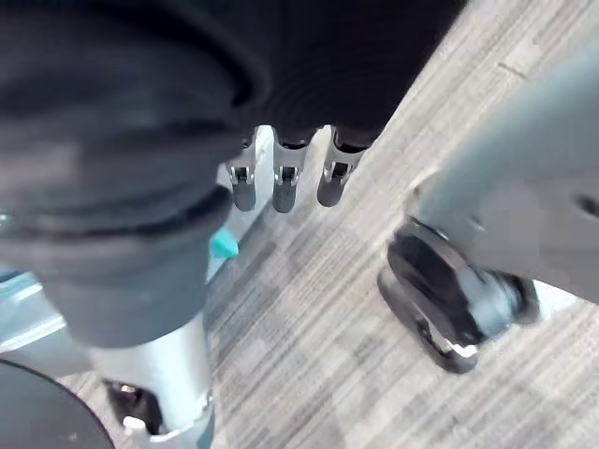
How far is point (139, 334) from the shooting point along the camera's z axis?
9.0 centimetres

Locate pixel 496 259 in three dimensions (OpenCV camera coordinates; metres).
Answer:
(0.127, 0.015, 0.175)

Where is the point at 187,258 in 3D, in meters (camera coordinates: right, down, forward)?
(-0.024, 0.005, 0.065)

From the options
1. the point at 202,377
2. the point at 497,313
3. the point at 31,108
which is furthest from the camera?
the point at 497,313

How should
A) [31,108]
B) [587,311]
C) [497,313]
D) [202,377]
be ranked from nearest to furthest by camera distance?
1. [31,108]
2. [202,377]
3. [497,313]
4. [587,311]

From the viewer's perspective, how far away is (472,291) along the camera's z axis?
7.63 inches

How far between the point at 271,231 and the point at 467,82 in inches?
17.08

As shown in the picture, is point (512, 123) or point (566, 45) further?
point (566, 45)

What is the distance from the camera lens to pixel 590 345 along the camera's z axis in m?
0.388

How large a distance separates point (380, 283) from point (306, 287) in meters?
0.132

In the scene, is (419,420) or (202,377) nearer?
(202,377)

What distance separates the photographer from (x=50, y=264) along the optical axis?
0.071 meters

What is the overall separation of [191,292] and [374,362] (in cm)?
47.1

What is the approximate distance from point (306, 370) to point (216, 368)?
0.614 feet

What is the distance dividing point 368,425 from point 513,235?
43.9 centimetres

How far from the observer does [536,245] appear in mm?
149

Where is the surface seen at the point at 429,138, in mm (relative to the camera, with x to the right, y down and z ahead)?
(240, -167, 493)

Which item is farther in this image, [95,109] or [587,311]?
[587,311]

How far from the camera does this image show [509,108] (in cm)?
14.1

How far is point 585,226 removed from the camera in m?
0.125

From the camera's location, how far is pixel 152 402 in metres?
0.103

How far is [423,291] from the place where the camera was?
223 mm

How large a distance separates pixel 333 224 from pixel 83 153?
1.582 ft
